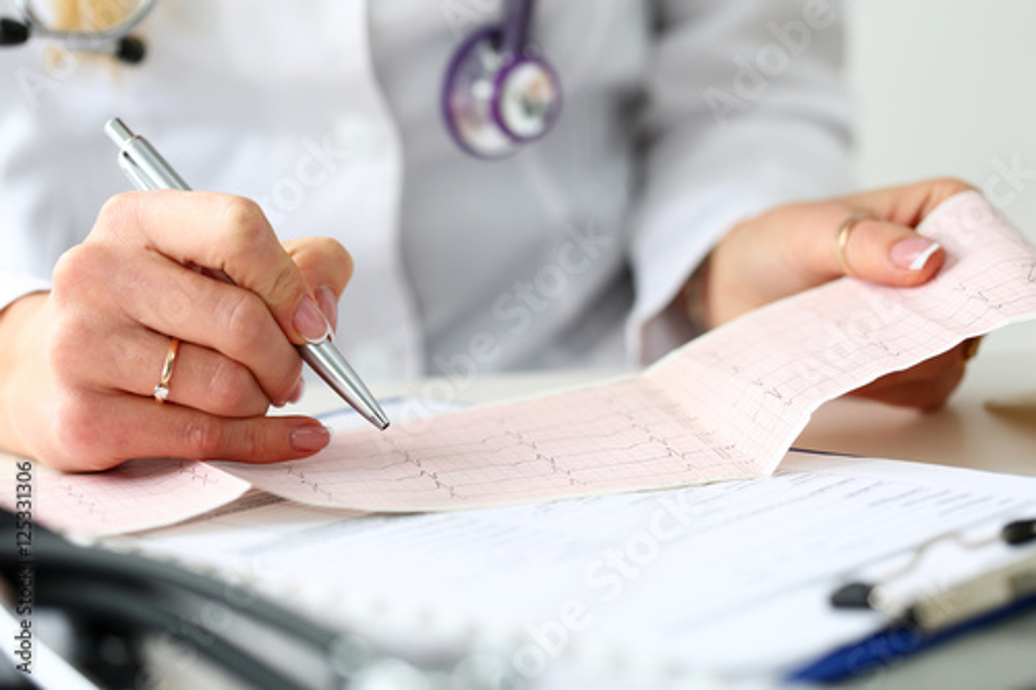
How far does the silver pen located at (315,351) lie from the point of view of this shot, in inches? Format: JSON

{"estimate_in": 17.3}

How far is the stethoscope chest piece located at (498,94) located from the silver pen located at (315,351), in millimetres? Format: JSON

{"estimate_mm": 223}

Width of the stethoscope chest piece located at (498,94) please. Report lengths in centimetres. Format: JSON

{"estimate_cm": 4.8}

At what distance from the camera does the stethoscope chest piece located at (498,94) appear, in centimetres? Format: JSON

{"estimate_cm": 63.2}

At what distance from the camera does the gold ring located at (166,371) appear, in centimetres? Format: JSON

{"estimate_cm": 43.0}

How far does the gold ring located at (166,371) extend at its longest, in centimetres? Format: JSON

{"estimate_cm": 1.8}

